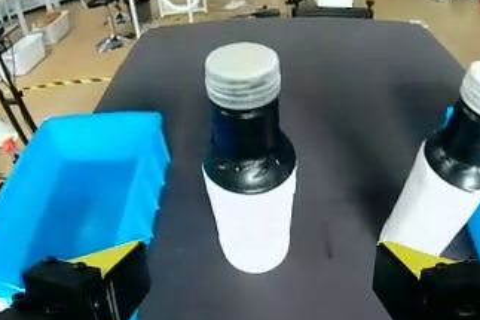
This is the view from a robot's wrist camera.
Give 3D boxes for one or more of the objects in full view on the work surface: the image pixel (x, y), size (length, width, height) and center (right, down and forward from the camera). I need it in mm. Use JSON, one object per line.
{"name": "black and white bottle", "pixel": [250, 165], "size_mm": [49, 48, 196], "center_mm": [8, 28, 215]}

